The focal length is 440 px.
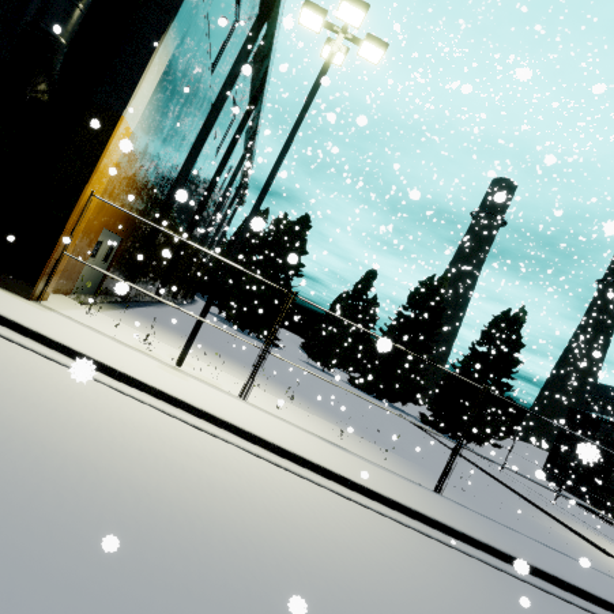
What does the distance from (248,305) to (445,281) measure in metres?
20.3

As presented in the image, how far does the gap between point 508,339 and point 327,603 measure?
38.0 m

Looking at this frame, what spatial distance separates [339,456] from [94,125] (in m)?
8.36

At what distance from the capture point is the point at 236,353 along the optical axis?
71.6 ft

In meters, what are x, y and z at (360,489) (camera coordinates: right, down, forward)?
(0.99, 3.59, 8.85)

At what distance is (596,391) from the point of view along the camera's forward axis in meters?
85.6

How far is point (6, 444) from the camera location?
4208 millimetres

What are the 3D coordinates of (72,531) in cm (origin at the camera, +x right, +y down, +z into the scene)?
(-202, 192, 356)

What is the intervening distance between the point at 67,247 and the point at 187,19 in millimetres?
6714

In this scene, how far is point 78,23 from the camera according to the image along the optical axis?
872 cm

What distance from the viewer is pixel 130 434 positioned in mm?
6039

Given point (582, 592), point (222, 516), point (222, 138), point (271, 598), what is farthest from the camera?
point (222, 138)

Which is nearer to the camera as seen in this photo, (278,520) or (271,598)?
(271,598)

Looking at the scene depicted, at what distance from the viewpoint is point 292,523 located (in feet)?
19.9

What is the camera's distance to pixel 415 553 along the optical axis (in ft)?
24.5

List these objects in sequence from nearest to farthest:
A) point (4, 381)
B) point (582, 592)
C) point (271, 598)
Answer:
point (271, 598), point (4, 381), point (582, 592)

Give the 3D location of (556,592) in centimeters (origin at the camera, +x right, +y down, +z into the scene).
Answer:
(476, 555, 923)

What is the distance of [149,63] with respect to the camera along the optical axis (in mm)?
10045

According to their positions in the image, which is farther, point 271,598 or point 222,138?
point 222,138

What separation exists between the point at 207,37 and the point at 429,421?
3523cm

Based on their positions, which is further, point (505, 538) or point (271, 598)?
point (505, 538)

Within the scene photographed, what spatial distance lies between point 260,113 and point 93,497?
30749mm

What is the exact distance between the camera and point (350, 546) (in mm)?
6354
